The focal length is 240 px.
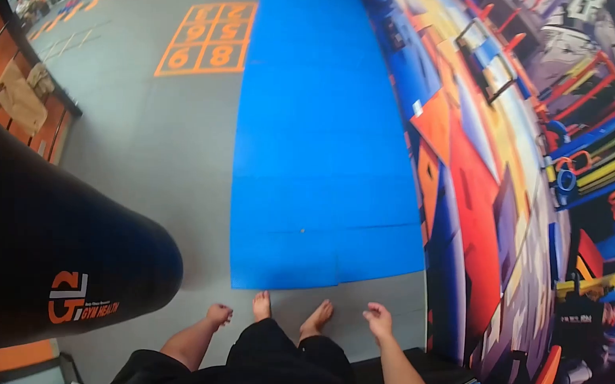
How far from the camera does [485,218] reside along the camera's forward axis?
959mm

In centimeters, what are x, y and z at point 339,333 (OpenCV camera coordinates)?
(17.2, 78.6, 118.1)

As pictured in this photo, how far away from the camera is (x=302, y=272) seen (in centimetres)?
136.0

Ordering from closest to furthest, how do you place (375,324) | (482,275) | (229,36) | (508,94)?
(375,324) → (508,94) → (482,275) → (229,36)

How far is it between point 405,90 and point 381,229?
1.11m

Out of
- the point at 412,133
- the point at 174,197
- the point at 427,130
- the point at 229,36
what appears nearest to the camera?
the point at 174,197

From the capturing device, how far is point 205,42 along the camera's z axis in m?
1.74

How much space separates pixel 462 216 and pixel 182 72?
220.9 cm

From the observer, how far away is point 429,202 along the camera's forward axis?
145.2 cm

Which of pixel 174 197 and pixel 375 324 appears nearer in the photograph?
pixel 375 324

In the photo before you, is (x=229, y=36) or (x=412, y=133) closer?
(x=412, y=133)

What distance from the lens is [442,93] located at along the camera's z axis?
1.27m

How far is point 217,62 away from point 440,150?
1.78 metres

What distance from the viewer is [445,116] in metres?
1.26

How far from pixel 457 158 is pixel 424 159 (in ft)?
1.06

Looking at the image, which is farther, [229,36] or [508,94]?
[229,36]

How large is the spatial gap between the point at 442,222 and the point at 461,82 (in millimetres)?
846

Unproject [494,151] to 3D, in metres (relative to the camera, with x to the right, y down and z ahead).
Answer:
(0.893, -0.185, 0.896)

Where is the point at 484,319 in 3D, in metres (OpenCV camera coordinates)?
(0.882, 0.646, 0.848)

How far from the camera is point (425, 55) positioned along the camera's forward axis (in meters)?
1.36

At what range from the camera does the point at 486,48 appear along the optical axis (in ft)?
2.67

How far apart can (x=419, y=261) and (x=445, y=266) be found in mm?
231

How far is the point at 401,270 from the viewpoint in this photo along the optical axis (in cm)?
144.0
